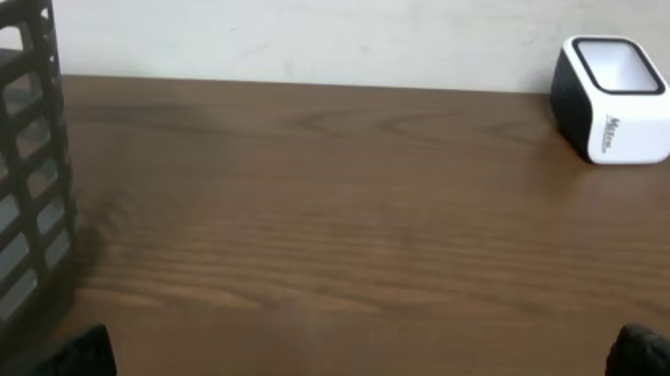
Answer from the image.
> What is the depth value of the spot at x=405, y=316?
0.320 metres.
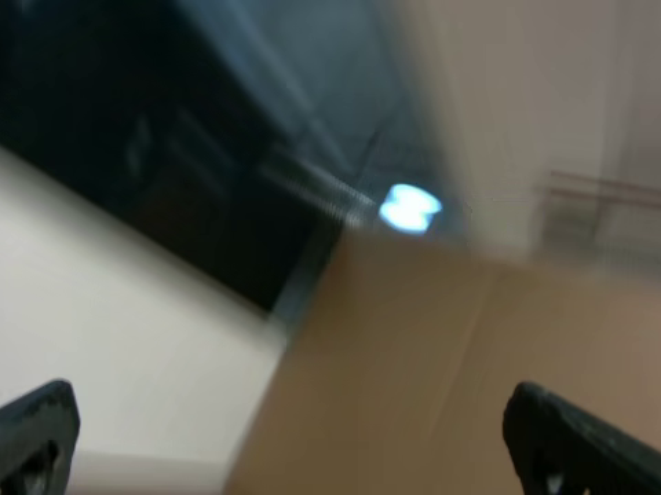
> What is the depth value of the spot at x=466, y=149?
1.213 metres.
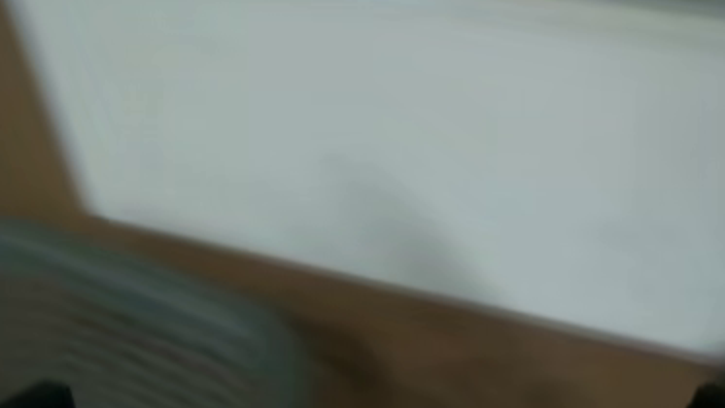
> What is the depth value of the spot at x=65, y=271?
0.408 metres.
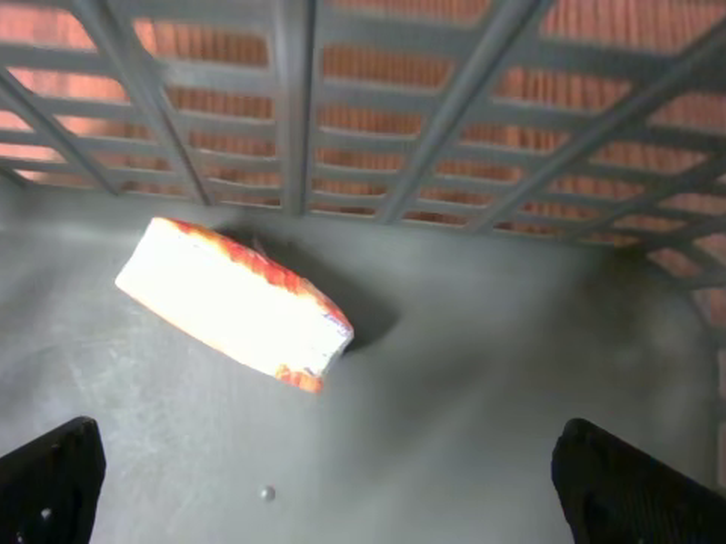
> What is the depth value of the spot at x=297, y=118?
0.119 metres.
